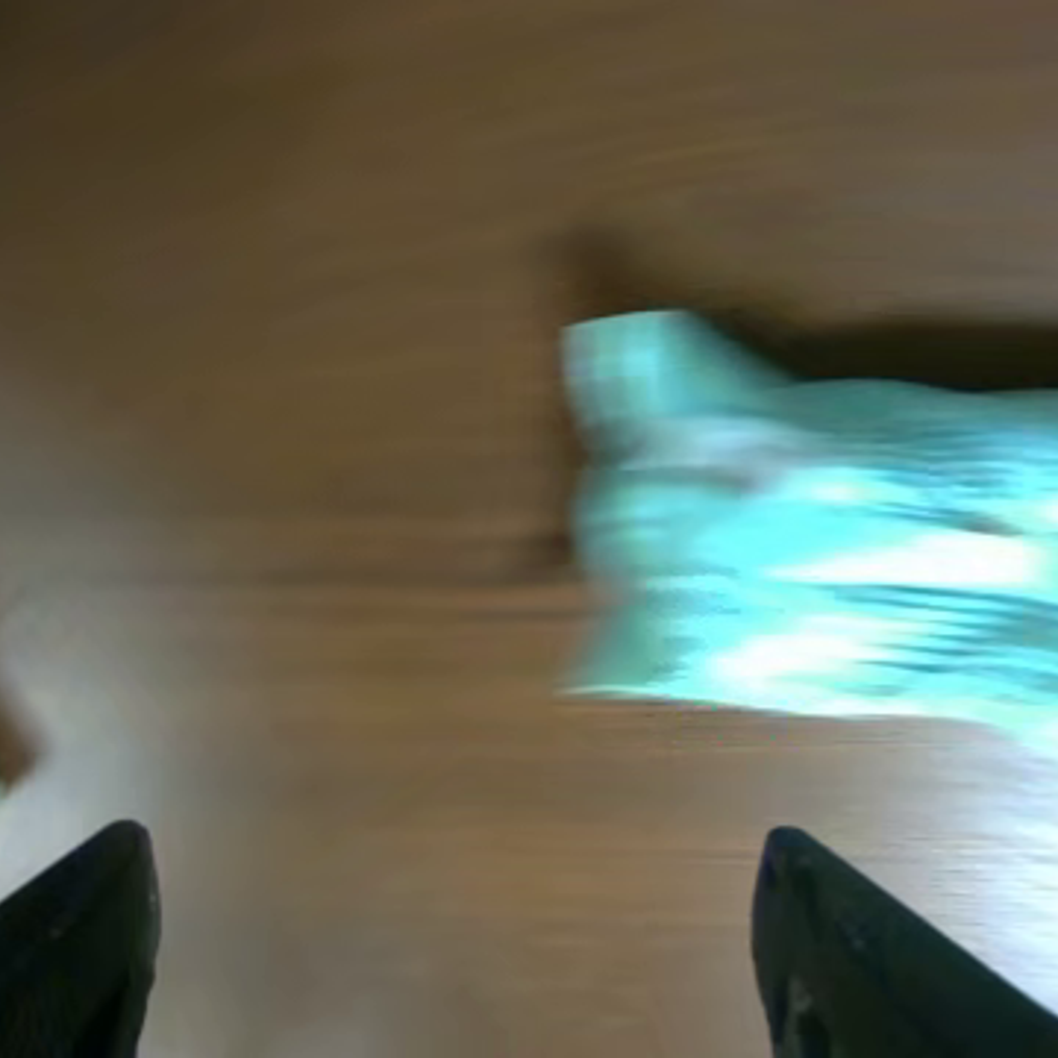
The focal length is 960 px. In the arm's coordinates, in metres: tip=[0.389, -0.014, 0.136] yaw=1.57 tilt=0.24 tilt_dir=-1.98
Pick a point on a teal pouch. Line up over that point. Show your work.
Teal pouch: pixel (886, 548)
Spot straight below the gripper: (589, 477)
Gap right in the picture ≈ 0.064 m
Gap up in the picture ≈ -0.005 m
Picture right, in the arm's axes = (cos(yaw), sin(yaw)) = (cos(1.57), sin(1.57)) = (0.001, 1.000)
Picture up, in the arm's axes = (-sin(yaw), cos(yaw)) = (-1.000, 0.001)
Move = gap right × picture right + gap up × picture up = 0.064 × (0.001, 1.000) + (-0.005) × (-1.000, 0.001) = (0.005, 0.064) m
New position = tip + move = (0.389, -0.014) + (0.005, 0.064) = (0.394, 0.050) m
Length of the move = √(0.005² + 0.064²) = 0.064 m
Lined up before moving (within 0.02 m)? 0.064 ≥ 0.02, so no
